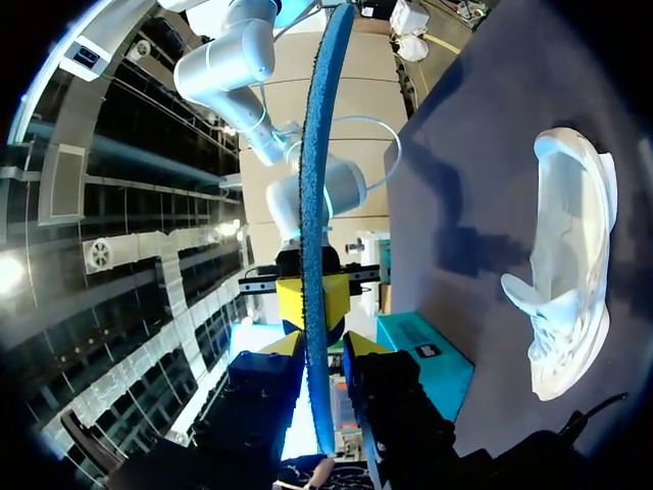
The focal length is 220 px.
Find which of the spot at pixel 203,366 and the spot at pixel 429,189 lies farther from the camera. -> the spot at pixel 203,366
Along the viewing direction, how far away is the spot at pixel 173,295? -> 4.1 meters
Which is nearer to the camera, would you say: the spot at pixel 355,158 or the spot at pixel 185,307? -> the spot at pixel 355,158
